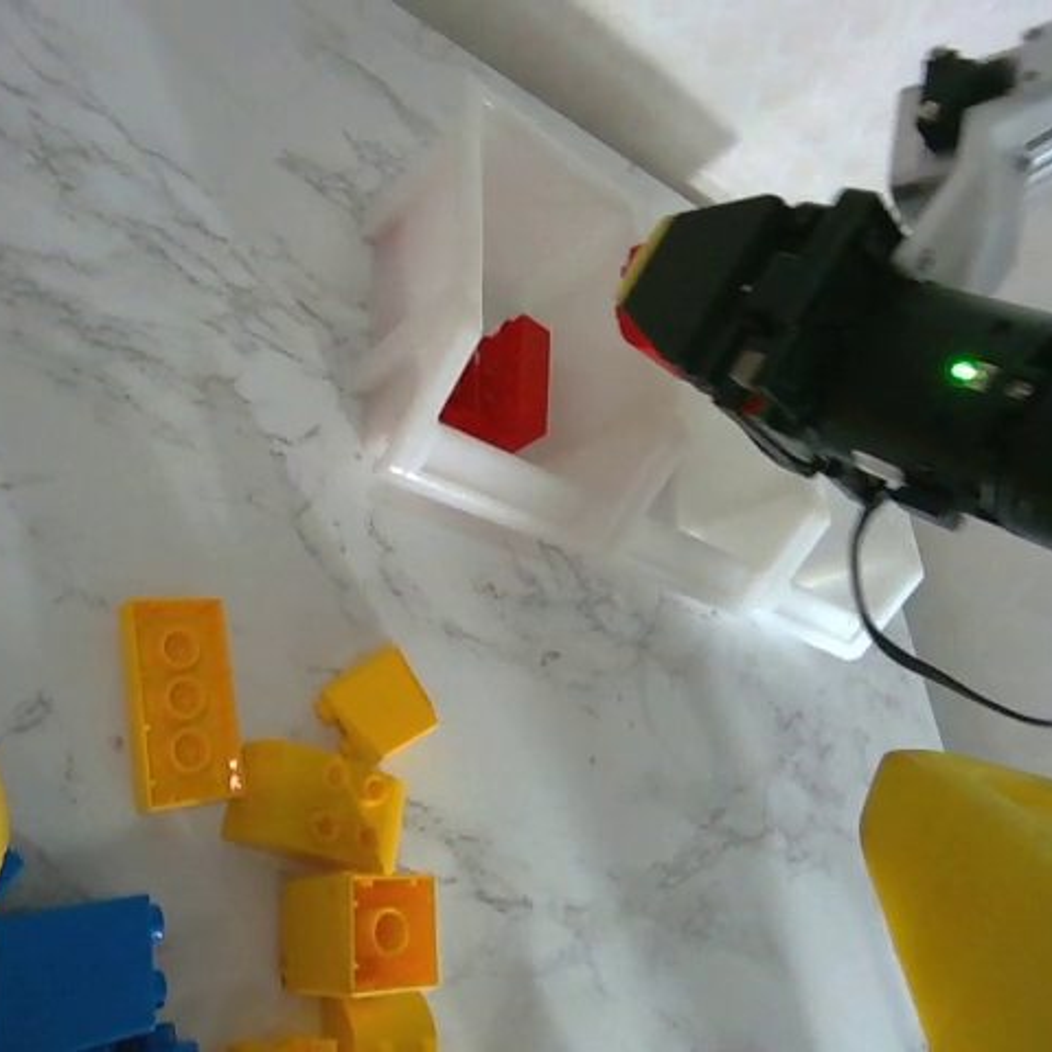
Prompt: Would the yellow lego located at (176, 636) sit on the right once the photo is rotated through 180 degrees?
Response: yes

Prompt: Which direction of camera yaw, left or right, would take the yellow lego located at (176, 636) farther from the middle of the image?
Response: right

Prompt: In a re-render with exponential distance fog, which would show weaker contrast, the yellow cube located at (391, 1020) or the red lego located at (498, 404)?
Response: the red lego

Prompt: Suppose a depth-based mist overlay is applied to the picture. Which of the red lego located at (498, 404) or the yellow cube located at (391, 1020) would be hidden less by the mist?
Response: the yellow cube

